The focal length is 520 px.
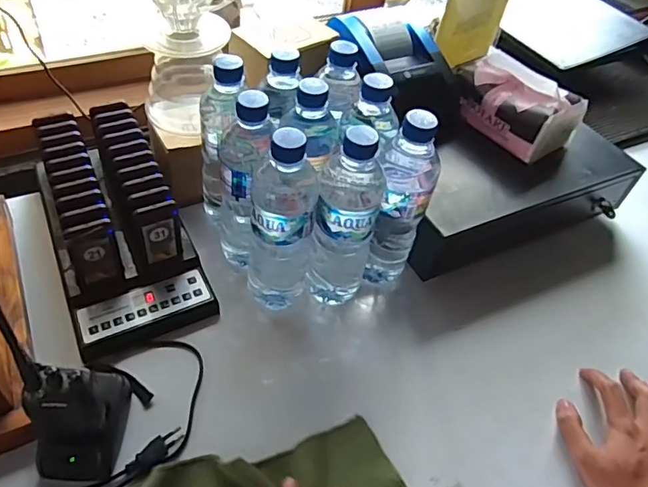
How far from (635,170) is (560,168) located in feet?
0.313

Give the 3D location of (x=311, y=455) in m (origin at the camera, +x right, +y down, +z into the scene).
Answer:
(-0.014, 0.188, 0.491)

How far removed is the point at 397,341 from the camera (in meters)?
0.597

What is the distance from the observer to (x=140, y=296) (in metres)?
0.556

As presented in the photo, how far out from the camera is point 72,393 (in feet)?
1.266

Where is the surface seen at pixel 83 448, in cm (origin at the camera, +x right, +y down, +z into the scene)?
(-20.2, 16.9, 43.7)

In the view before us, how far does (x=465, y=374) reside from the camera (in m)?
0.584

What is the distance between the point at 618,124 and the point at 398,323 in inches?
24.47

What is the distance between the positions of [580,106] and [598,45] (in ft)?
1.178

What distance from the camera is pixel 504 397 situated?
57.2 centimetres

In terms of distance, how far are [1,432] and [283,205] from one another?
31.2 centimetres

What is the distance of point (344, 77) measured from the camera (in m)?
0.576

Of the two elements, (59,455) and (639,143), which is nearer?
(59,455)

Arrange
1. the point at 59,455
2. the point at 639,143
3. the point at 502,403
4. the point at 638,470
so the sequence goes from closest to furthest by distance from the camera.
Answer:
the point at 59,455 < the point at 638,470 < the point at 502,403 < the point at 639,143

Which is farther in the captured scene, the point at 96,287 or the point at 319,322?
the point at 319,322

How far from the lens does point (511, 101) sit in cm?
65.6

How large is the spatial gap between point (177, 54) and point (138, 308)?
0.945 feet

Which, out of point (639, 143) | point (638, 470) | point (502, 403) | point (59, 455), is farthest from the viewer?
point (639, 143)

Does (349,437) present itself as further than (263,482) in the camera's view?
Yes

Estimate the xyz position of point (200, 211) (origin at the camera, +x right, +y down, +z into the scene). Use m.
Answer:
(-0.163, -0.043, 0.663)

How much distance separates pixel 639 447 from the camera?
1.681 feet

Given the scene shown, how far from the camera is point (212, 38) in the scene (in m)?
0.583

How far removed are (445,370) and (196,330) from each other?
10.59 inches
